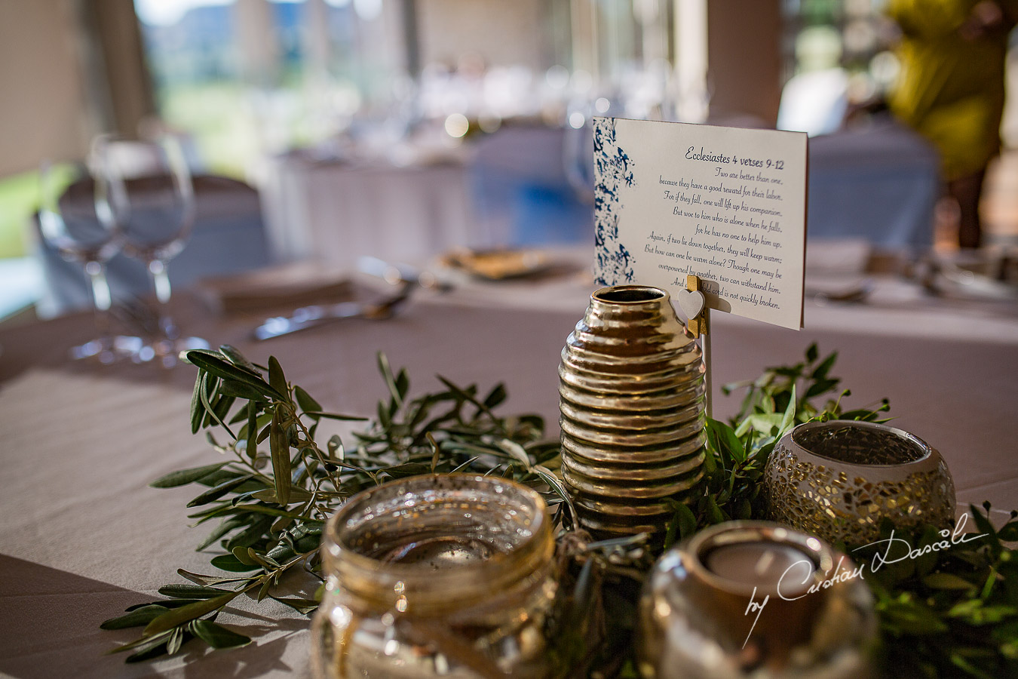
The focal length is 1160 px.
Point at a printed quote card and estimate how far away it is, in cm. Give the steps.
Position in the image: (703, 212)
Endpoints: (593, 159), (803, 261)
Size in pixels = √((803 − 593)² + (261 − 159)²) = 233 px
Real size ≈ 13.4 cm
Distance from the camera = focal length × real size ÷ size in pixels = 1160 × 13.4 ÷ 233 = 66.7 cm
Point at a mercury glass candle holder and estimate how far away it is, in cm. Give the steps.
Position in the image: (855, 481)
Endpoints: (765, 475), (953, 486)
Size in pixels = √((953 − 765)² + (486 − 475)²) = 188 px
Real size ≈ 9.8 cm
Distance from the camera = focal length × real size ÷ size in pixels = 1160 × 9.8 ÷ 188 = 60.5 cm
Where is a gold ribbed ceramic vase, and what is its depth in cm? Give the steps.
Position in the image: (630, 411)
Endpoints: (628, 533), (633, 285)
Size in pixels = √((633 − 628)² + (533 − 285)²) = 248 px
Real size ≈ 13.3 cm
Distance from the camera = focal length × real size ÷ size in pixels = 1160 × 13.3 ÷ 248 = 62.2 cm
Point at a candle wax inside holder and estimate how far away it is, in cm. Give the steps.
Position in the image: (762, 567)
Endpoints: (706, 558), (812, 574)
Size in pixels = √((812 − 706)² + (574 − 558)²) = 107 px
Real size ≈ 4.7 cm
Distance from the camera = focal length × real size ÷ size in pixels = 1160 × 4.7 ÷ 107 = 51.0 cm
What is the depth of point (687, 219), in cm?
68.0
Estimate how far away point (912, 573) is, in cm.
57.8
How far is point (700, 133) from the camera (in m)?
0.652
